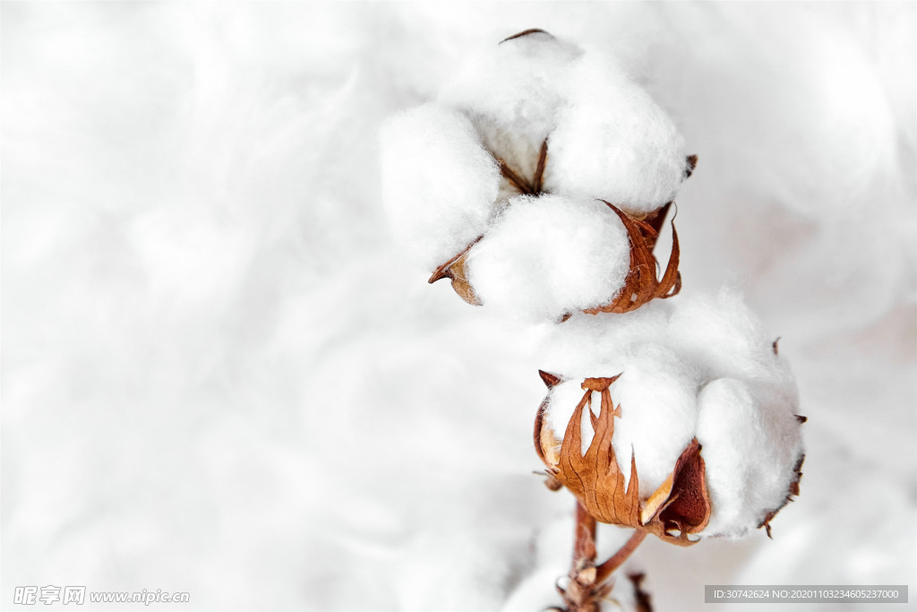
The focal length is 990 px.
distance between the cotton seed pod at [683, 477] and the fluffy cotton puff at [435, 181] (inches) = 3
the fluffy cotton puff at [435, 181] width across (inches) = 1
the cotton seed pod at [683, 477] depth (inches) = 7
